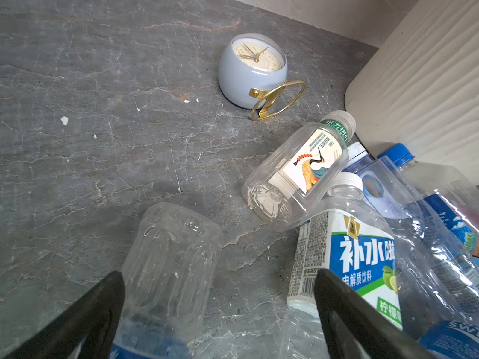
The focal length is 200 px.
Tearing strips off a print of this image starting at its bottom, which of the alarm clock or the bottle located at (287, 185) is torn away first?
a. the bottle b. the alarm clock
a.
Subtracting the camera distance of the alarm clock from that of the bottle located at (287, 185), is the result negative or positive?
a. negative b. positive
a.
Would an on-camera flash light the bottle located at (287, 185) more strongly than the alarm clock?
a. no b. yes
b.
